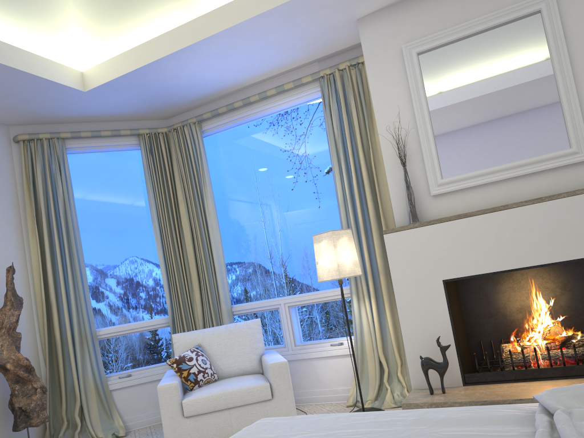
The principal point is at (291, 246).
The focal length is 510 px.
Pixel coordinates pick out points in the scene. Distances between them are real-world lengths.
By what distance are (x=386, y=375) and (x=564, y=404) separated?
7.96 ft

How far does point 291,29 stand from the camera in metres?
3.22

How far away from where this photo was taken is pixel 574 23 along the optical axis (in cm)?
271

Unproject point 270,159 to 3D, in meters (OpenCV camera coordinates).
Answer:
(-0.17, -0.69, 4.03)

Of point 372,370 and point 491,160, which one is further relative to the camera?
point 372,370

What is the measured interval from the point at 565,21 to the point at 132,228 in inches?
133

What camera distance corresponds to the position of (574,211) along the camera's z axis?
2620 millimetres

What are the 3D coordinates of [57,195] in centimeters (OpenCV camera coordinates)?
(-183, -40, 393)

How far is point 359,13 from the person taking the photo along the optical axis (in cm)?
317

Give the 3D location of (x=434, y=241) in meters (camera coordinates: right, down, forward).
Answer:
(0.83, -0.03, 2.93)

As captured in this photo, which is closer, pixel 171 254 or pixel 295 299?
pixel 295 299

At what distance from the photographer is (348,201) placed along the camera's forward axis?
3.57 m

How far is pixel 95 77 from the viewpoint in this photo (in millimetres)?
3543

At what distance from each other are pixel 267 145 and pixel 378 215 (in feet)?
3.69

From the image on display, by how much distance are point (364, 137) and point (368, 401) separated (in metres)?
1.83

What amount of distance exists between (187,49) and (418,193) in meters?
1.73

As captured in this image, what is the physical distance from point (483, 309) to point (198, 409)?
1887mm

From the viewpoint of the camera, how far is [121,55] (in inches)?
135

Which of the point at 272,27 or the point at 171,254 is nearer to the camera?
the point at 272,27

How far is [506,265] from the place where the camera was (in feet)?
9.06

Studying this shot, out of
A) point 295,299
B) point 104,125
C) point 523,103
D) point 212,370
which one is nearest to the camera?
point 523,103

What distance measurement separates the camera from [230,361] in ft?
11.3

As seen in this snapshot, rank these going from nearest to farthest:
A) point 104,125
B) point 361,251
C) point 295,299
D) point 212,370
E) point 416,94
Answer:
point 416,94
point 212,370
point 361,251
point 295,299
point 104,125
